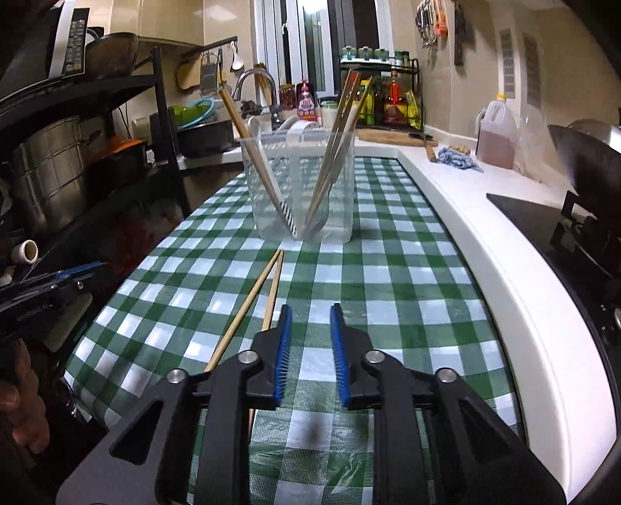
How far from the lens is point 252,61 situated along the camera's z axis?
0.99 m

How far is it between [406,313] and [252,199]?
0.836ft

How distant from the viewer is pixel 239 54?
960 mm

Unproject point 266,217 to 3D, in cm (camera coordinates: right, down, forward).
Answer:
(-6.4, -5.3, 34.1)

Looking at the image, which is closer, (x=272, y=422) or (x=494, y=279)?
(x=272, y=422)

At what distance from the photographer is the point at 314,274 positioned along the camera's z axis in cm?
28.5

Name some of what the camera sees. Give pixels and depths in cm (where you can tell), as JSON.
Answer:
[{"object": "blue cloth", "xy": [458, 157], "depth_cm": 48.4}, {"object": "oil jug", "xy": [497, 132], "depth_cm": 49.5}, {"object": "clear plastic holder", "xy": [303, 187]}, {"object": "green checked tablecloth", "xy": [388, 272], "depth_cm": 27.8}, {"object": "white counter", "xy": [485, 233], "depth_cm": 23.7}]

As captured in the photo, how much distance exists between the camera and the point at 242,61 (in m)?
0.98

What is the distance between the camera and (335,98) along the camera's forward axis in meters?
1.11

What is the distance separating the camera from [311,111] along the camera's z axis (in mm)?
1075

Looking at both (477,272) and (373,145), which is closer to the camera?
(477,272)

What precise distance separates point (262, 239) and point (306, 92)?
41.70 inches

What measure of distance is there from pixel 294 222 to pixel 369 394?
28.7 cm

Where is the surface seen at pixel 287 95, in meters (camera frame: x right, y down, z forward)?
(-0.127, -0.874, 1.104)

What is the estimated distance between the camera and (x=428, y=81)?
0.77 meters

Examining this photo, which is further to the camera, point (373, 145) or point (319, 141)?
point (373, 145)

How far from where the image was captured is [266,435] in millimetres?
137

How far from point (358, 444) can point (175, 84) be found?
68.74 inches
